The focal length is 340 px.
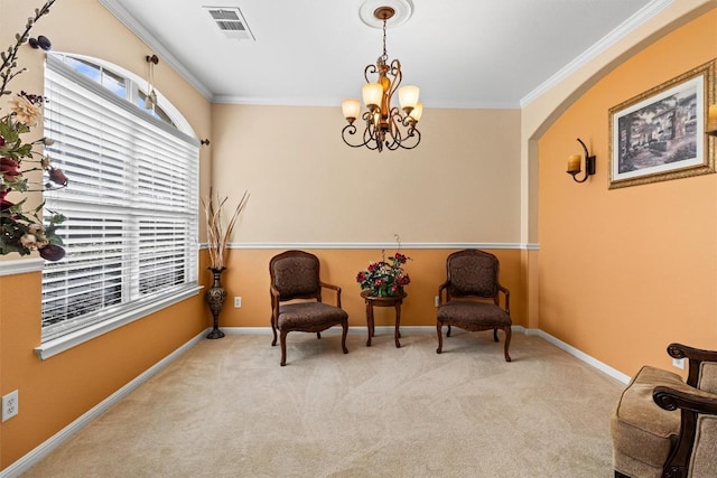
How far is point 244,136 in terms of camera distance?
12.7 feet

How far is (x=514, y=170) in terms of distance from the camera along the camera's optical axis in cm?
399

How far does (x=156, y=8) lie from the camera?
2348 millimetres

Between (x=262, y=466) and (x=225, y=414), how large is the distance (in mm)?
602

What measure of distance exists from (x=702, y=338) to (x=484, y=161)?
2.48 m

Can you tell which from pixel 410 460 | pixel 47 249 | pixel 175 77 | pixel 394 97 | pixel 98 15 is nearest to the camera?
pixel 47 249

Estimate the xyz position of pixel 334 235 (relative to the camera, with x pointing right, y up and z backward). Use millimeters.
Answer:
(-277, 39, -3951)

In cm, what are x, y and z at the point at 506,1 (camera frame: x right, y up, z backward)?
(96, 154, -222)

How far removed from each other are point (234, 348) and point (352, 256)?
156cm

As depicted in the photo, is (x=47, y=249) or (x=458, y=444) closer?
(x=47, y=249)

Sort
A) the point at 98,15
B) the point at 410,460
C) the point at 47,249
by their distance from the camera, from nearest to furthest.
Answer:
the point at 47,249 < the point at 410,460 < the point at 98,15

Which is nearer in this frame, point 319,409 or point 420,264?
point 319,409

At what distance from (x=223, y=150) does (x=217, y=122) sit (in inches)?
12.5

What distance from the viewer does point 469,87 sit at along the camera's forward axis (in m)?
3.56

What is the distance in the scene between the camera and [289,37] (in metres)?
2.64

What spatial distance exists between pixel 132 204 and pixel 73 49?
3.38 ft

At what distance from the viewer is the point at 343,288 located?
13.1 feet

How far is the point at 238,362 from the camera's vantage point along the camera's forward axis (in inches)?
121

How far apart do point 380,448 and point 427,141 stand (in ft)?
10.3

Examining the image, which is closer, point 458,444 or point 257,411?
point 458,444

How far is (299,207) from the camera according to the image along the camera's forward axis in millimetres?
3916

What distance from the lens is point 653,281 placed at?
8.11 feet

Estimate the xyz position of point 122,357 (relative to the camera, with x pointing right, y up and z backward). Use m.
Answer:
(-1.66, -0.84, -2.43)
